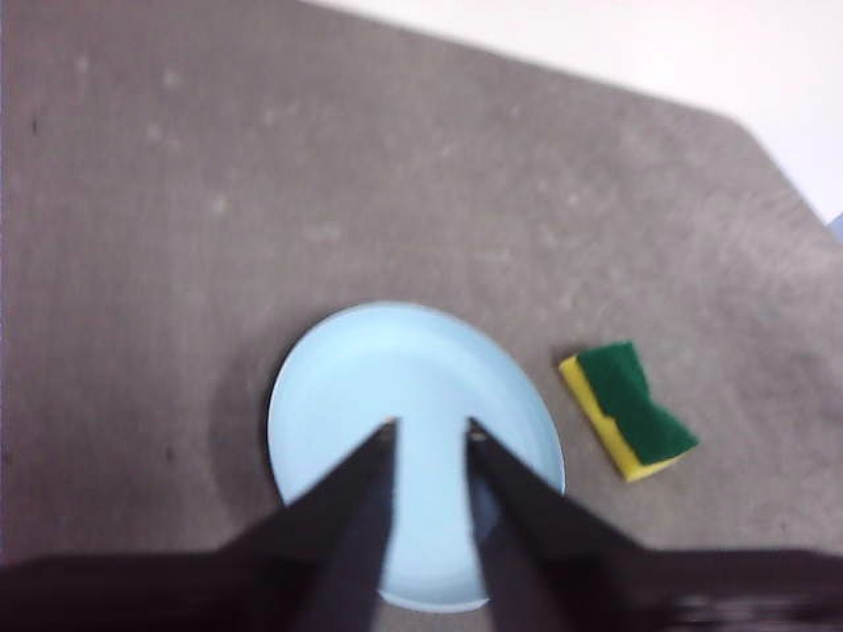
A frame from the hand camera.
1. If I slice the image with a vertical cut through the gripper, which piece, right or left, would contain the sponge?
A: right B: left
A: right
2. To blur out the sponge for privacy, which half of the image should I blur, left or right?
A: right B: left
A: right
